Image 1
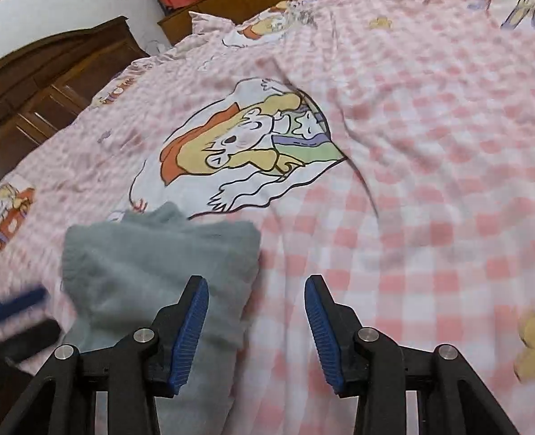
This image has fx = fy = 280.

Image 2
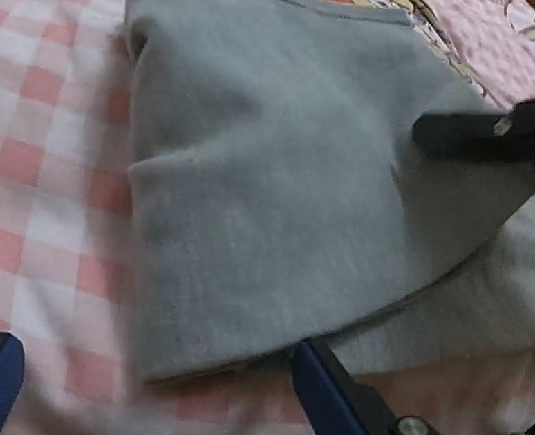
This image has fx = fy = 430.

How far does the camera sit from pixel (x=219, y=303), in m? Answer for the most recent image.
0.123
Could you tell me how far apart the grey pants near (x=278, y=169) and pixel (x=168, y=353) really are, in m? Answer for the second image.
0.069
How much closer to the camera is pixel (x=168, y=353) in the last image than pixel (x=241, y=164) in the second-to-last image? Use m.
0.168
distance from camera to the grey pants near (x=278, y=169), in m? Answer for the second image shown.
0.141
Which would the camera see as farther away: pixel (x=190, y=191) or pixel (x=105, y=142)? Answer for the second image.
pixel (x=105, y=142)
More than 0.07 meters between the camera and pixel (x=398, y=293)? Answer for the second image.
Yes
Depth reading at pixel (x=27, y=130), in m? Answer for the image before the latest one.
0.814
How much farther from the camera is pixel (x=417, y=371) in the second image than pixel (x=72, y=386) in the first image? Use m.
0.119
